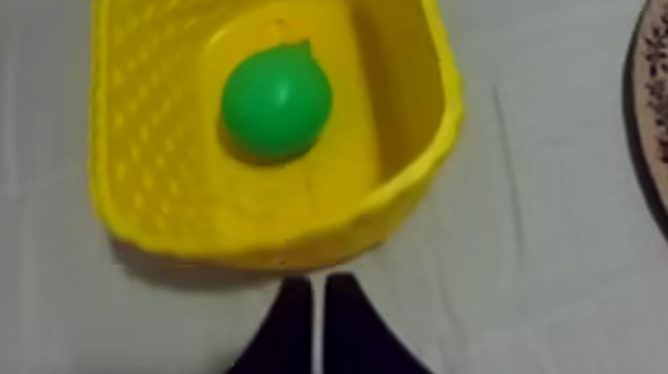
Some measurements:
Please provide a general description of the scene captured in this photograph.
A yellow basket holding a smooth, rounded green object rests on a pale, cloth-like surface. The dark tips of a gripper extend into view from the bottom edge. At the right edge, part of a curved, light-coloured item with a dark pattern is visible.
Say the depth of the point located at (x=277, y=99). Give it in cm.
Roughly 37.8 cm.
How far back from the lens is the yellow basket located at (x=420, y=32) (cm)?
Roughly 31.4 cm.
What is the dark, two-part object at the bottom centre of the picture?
The fingers of a gripper.
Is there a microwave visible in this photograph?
No, there is no microwave visible.
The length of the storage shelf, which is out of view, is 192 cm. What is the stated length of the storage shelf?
192 cm.
